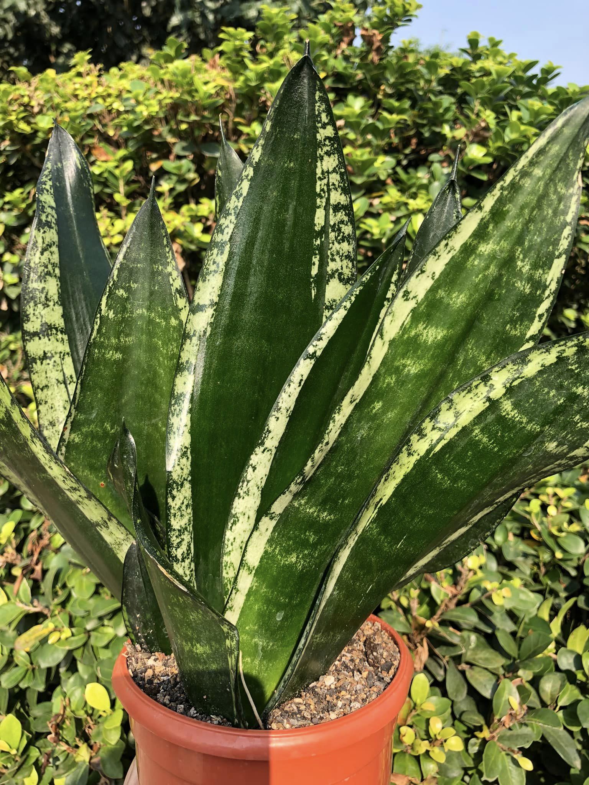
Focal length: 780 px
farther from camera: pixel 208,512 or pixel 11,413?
pixel 208,512
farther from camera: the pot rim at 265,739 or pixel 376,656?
pixel 376,656
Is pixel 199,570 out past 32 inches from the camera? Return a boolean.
false
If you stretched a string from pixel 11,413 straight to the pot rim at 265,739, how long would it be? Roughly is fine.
8 inches
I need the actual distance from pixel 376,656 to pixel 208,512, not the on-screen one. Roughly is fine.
6 inches
